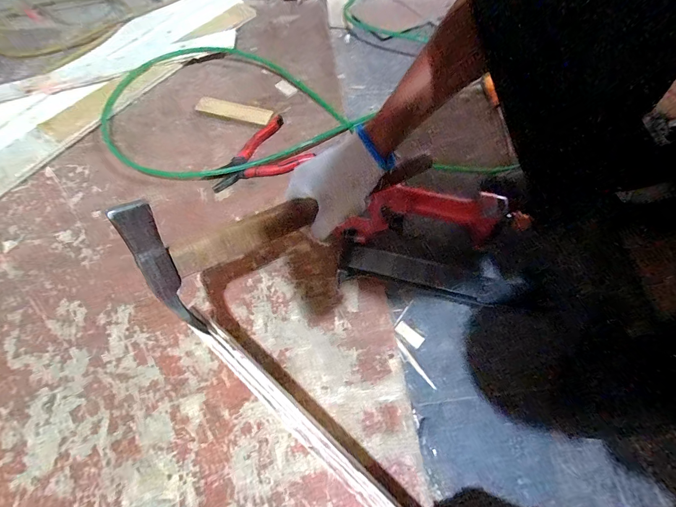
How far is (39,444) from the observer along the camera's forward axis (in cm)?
38.8

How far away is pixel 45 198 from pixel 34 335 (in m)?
0.253

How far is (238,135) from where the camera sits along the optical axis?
0.602 m

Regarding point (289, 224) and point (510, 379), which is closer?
point (289, 224)

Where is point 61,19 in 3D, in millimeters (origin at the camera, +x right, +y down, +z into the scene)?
(-741, -626, 857)

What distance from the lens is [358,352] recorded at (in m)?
0.422

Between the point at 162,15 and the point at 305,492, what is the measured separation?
3.368ft

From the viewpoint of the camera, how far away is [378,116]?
344 millimetres

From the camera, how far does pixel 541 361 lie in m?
0.429

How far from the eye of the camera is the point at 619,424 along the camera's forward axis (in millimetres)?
388

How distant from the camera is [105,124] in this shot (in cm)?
62.9

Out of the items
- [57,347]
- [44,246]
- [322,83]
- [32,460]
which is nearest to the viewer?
[32,460]

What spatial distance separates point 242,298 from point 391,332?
0.715 feet

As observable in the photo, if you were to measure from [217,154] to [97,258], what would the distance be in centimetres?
26.0

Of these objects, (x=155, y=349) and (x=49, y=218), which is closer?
(x=155, y=349)

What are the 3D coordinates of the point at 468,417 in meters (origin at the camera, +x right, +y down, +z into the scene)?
(0.165, 0.208, 0.402)

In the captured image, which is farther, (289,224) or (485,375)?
(485,375)

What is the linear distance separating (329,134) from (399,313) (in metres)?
0.337

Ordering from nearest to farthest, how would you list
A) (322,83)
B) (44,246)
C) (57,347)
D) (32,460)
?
(32,460) < (57,347) < (44,246) < (322,83)

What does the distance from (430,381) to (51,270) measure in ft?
1.932

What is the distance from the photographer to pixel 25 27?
2.746ft

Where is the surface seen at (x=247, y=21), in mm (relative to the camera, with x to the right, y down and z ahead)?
(-218, -560, 769)

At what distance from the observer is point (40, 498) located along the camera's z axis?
1.190 ft
